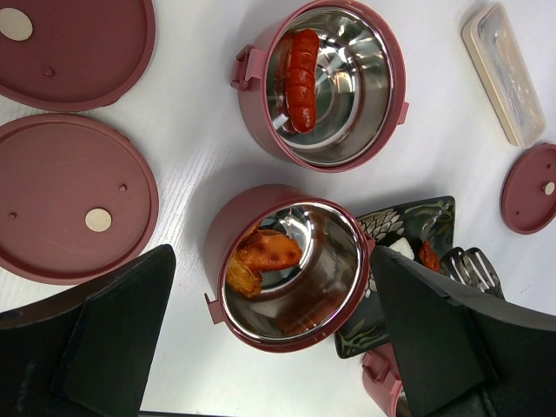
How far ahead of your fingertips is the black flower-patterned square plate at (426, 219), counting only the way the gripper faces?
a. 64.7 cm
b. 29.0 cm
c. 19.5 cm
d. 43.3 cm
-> c
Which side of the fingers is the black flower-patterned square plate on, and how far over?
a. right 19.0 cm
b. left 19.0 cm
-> a
